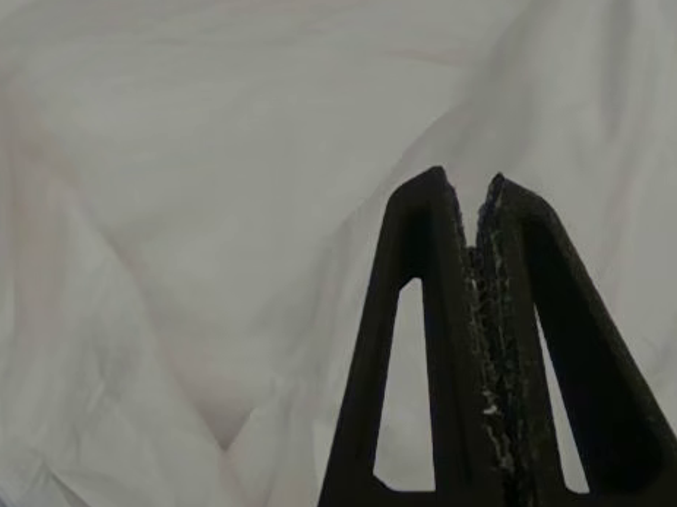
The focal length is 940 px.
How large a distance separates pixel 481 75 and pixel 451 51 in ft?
0.179

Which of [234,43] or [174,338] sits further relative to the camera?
[234,43]

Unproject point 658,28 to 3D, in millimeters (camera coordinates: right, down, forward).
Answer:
(131, -92, 383)

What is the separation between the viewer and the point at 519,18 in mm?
421

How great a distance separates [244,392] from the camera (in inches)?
15.19

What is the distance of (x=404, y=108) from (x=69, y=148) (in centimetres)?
15.4

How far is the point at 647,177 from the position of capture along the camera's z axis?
0.345 m

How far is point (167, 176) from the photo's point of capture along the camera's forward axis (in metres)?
0.430

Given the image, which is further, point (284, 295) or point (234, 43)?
point (234, 43)

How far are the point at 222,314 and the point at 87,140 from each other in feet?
0.368

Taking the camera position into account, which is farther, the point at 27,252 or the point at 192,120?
the point at 192,120

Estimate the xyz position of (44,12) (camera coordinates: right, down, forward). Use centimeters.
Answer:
(-16.2, -13.3, 53.5)

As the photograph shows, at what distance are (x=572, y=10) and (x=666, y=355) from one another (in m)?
0.167

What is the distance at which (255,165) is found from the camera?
1.403 ft

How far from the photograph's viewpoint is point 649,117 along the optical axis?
35.7 centimetres

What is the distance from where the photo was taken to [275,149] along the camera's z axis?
431mm

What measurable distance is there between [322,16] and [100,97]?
0.124 m

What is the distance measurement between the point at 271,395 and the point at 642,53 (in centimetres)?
20.2

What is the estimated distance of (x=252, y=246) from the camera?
0.409 metres

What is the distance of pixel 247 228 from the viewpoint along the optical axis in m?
0.413

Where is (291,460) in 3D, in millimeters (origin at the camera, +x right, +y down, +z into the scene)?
(-18, 78, 359)

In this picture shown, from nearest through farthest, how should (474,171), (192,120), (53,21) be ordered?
1. (474,171)
2. (192,120)
3. (53,21)

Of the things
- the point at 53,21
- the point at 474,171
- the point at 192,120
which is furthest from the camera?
the point at 53,21
